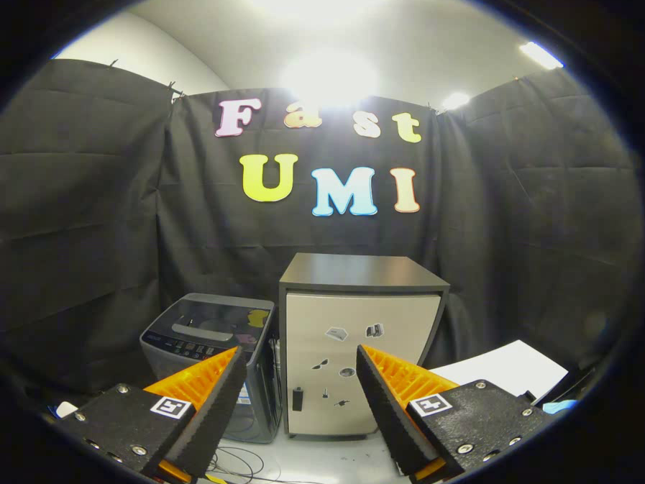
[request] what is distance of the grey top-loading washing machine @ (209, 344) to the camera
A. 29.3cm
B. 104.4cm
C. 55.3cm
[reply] C.
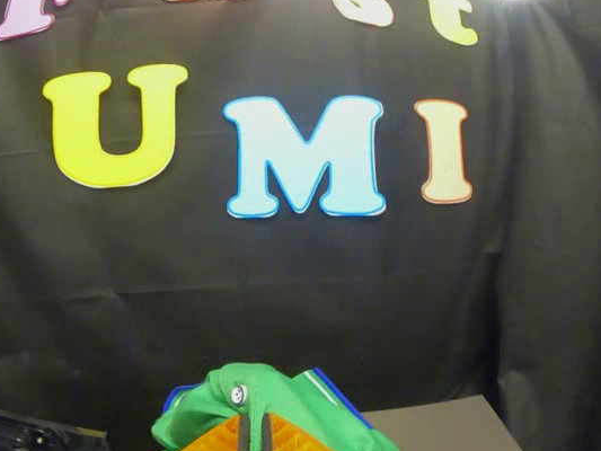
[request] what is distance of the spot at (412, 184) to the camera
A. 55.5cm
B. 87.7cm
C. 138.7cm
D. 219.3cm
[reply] B.
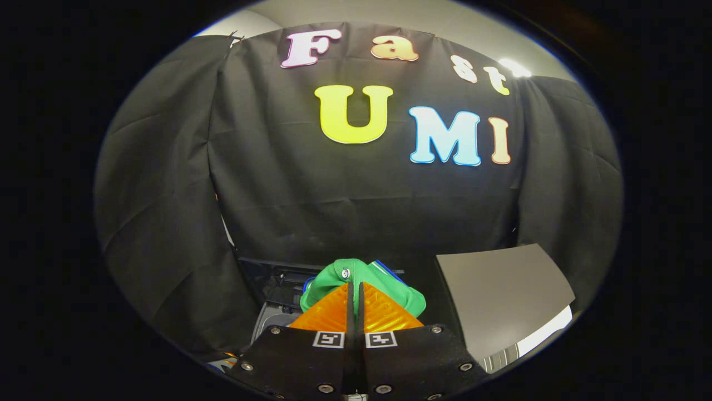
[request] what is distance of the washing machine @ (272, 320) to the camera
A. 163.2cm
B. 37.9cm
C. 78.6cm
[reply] B.
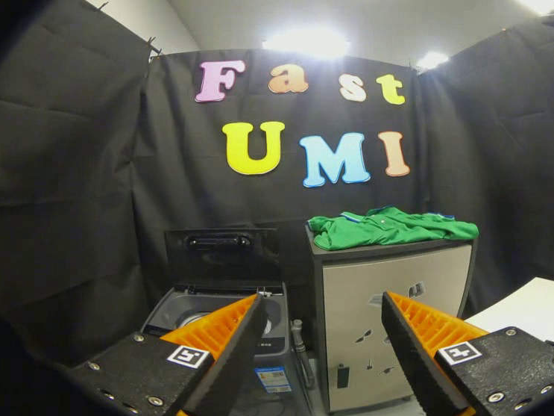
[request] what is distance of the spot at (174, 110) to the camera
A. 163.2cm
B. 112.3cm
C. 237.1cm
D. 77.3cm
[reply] B.
